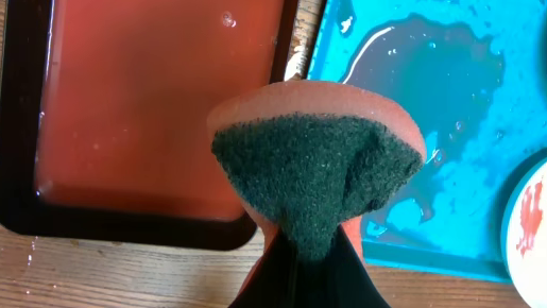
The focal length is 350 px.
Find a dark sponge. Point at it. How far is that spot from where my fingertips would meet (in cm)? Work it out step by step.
Where the fingertips would meet: at (306, 240), depth ≈ 9.5 cm
Dark sponge: at (319, 168), depth ≈ 7.6 cm
Ahead = object depth − fingertip depth = 7.6 − 9.5 = -1.9 cm
Right of the fingertips ≈ 0.3 cm
Down from the fingertips ≈ -2.3 cm
Distance = √(ahead² + right² + down²) = √((-1.9)² + 0.3² + (-2.3)²) = 3.0 cm
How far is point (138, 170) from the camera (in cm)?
28.7
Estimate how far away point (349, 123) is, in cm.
7.7
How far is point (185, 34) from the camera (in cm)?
27.8
